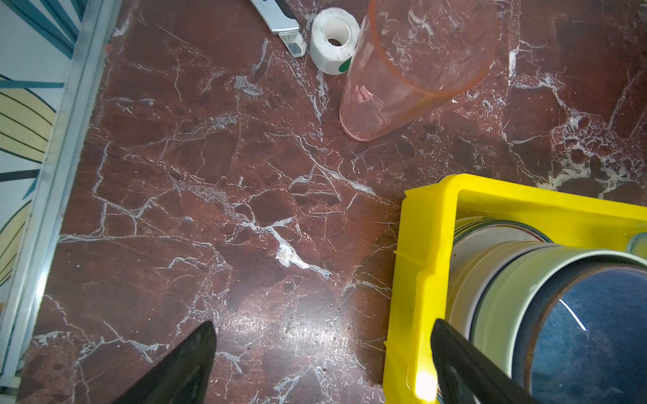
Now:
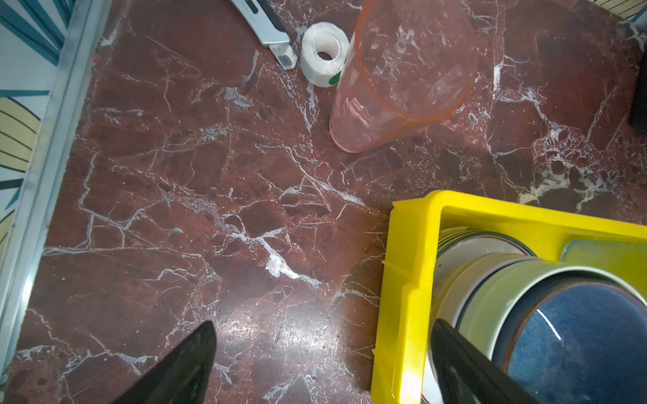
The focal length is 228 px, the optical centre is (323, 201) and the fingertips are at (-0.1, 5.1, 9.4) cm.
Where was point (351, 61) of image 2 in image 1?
[363, 42]
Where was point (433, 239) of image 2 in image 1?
[450, 224]
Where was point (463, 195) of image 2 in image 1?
[481, 178]
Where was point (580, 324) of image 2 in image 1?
[606, 314]
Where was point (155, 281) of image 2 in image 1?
[166, 269]
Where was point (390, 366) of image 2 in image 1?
[404, 358]
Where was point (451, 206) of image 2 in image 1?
[468, 190]
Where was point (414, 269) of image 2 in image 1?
[430, 255]
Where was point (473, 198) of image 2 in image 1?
[492, 182]
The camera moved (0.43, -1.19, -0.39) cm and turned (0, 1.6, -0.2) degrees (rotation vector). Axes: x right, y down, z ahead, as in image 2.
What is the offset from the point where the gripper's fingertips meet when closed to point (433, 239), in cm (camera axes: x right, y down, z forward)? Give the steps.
In image 1: (450, 224)
Lens distortion: small
With the camera's turn undone = (450, 224) rotated by (0, -1.6, 0.2) degrees = (442, 224)
Shift in y = 224 − 239 = -15 px
Pixels from centre = 224 − 201 = 23 px
Depth = (focal length × move down − pixels from centre × move ahead) / shift = (228 × (-1.19) − 23 × (-0.39)) / (-15) = (-271.32 − (-8.97)) / (-15) = -262.35 / (-15) = 17.5 cm
Right of the camera = (x − centre x) × depth / focal length = (433 − 323) × 17.5 / 228 = 8.4 cm
Down from the camera = (y − centre y) × depth / focal length = (239 − 201) × 17.5 / 228 = 2.9 cm
Offset = (right, down, depth) − fingertips = (8.4, 2.9, 17.5) − (-0.1, 5.1, 9.4) = (8.5, -2.2, 8.1) cm
Between the fingers? no
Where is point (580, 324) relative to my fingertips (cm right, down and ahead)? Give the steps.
In image 1: (606, 314)
Lens distortion: small, but non-square pixels can throw off triangulation
Depth by eye ≈ 19.8 cm
Right of the camera ≈ 22.4 cm
Down from the camera ≈ 10.0 cm
Offset = (right, down, depth) − fingertips = (22.4, 10.0, 19.8) − (-0.1, 5.1, 9.4) = (22.5, 4.9, 10.4) cm
Between the fingers? no
